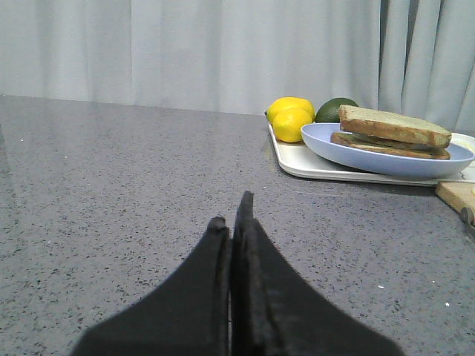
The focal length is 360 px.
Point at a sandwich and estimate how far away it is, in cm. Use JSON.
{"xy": [387, 133], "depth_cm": 46.9}
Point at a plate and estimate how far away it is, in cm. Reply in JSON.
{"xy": [383, 166], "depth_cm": 42.1}
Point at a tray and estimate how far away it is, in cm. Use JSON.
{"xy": [295, 159], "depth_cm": 51.5}
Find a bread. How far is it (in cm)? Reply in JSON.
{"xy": [367, 122], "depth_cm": 47.2}
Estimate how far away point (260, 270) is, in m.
0.084
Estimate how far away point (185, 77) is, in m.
0.756
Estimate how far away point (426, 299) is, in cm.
25.7
